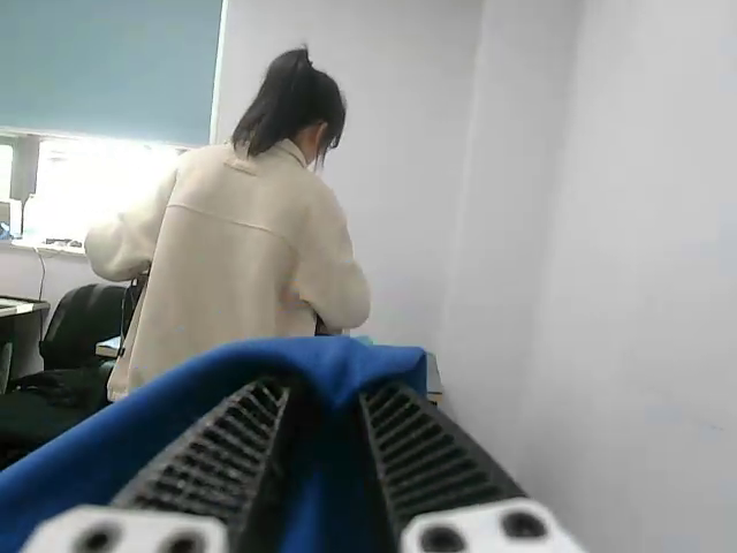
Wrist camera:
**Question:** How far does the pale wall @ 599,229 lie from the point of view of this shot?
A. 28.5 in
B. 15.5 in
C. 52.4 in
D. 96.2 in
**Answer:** C. 52.4 in

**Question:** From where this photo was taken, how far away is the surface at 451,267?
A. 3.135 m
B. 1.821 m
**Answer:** B. 1.821 m

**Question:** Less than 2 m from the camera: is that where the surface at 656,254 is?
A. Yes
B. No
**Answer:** A. Yes

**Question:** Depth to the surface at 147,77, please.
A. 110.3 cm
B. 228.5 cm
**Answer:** B. 228.5 cm

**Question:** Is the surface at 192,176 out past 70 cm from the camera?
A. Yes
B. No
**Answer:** A. Yes

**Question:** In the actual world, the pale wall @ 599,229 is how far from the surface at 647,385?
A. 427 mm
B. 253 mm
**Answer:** A. 427 mm

